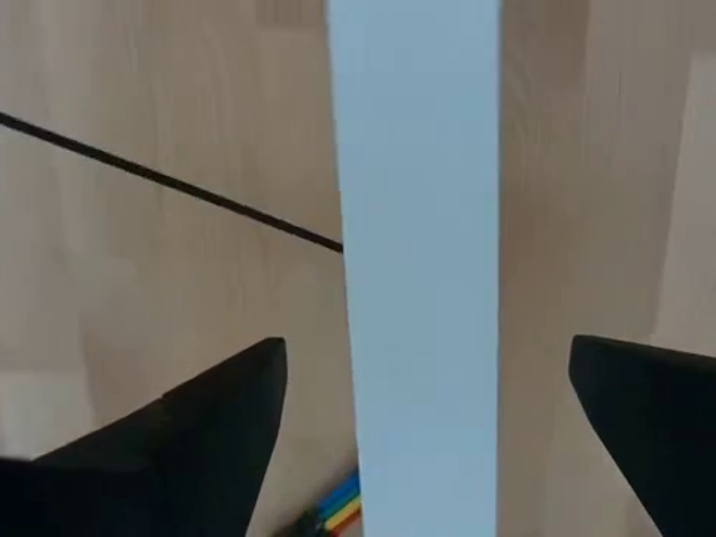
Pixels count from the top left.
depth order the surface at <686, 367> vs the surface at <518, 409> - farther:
surface at <518, 409>
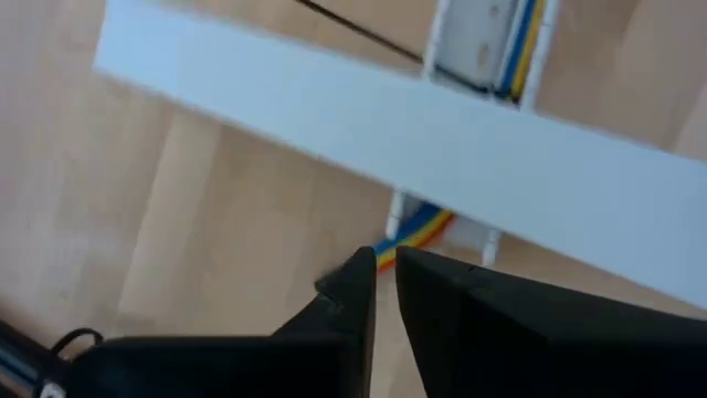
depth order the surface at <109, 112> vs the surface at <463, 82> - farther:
surface at <109, 112>
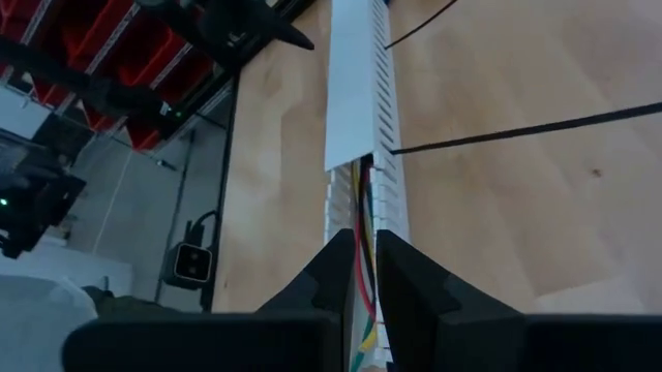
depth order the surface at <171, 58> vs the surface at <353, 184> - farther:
surface at <171, 58>
